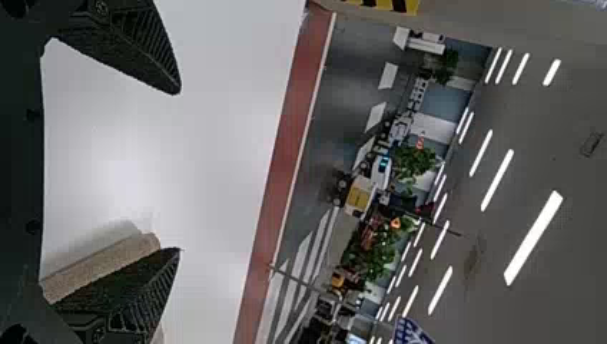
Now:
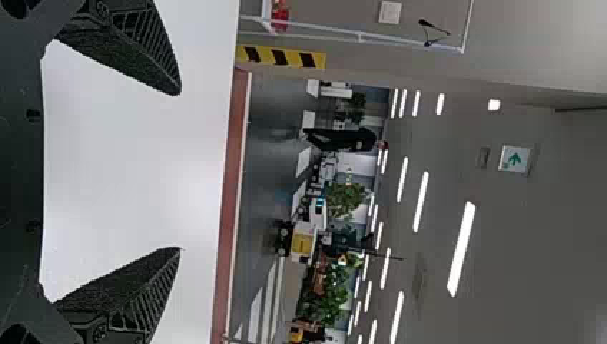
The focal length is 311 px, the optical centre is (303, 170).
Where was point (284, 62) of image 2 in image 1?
[372, 4]
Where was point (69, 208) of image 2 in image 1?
[115, 123]
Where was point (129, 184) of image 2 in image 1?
[178, 108]
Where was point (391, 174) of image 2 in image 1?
[469, 145]
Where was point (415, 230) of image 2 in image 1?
[483, 208]
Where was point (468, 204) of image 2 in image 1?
[555, 193]
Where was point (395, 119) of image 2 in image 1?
[489, 85]
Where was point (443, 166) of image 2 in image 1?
[534, 147]
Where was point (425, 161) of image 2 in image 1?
[514, 138]
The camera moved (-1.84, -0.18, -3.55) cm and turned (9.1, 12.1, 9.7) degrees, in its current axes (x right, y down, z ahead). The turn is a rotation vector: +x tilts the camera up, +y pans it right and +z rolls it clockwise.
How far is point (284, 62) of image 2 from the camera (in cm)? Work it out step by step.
In image 1: (372, 4)
Lens distortion: small
Corrected for the turn = (372, 4) rotated by (-9.1, -12.1, -9.7) degrees = (281, 62)
Disparity in x = 281 - 284 = -3 px, too small to triangulate
Estimated depth ≈ 208.2 cm
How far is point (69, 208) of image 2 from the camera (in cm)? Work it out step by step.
In image 1: (115, 123)
Lens distortion: small
Corrected for the turn = (115, 123) rotated by (-9.1, -12.1, -9.7) degrees = (10, 213)
Disparity in x = 10 - 69 = -59 px
Pixels from centre = 10 - 303 = -293 px
Depth = (focal length × move right - pixels from centre × move ahead) / disparity = (311 × (-1.84) - (-293) × (-3.55)) / (-59) = (-572.24 - 1040.15) / (-59) = -1612.39 / (-59) = 27.3 cm
